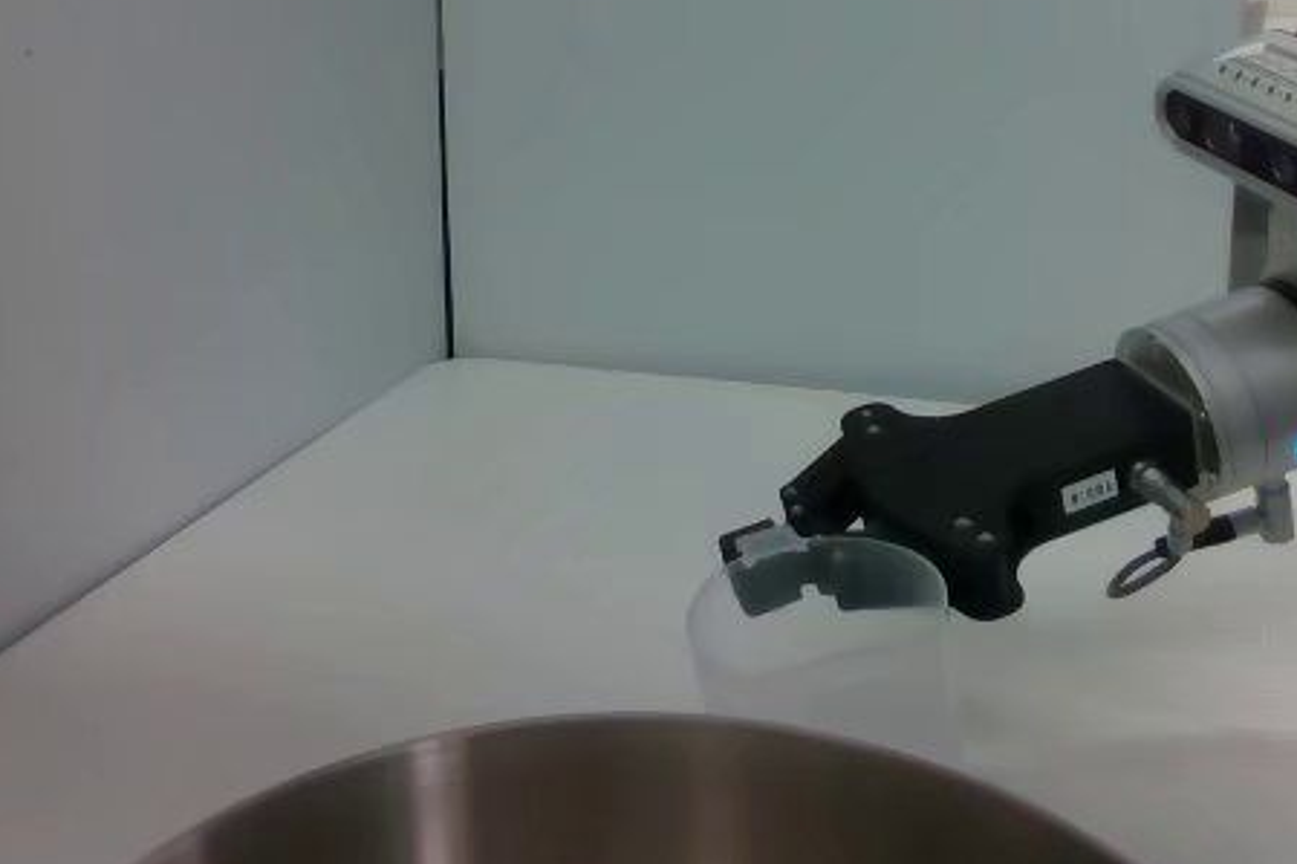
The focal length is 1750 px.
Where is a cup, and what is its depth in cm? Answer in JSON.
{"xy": [821, 651], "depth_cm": 49.8}
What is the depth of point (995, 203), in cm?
86.6
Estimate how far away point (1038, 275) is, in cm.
86.5
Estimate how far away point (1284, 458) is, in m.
0.540
